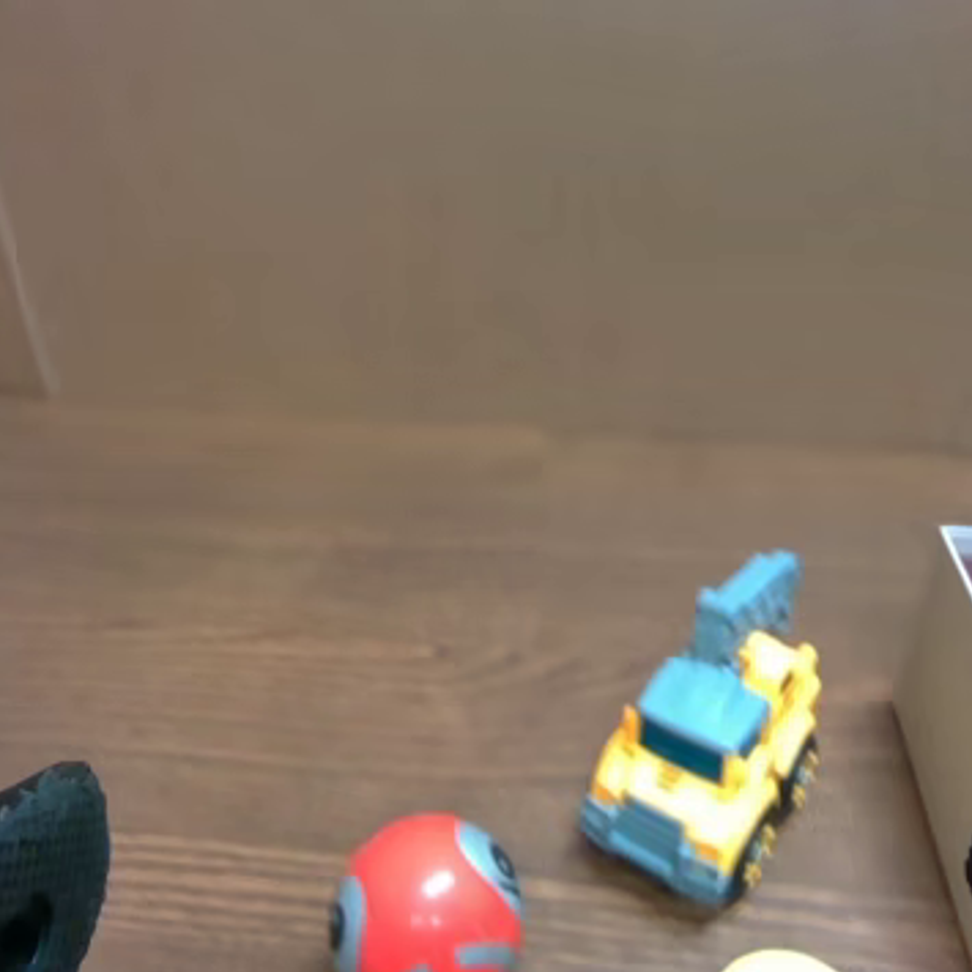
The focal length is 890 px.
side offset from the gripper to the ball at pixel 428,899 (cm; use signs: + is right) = -3
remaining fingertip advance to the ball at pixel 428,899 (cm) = 10
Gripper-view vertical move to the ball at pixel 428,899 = down
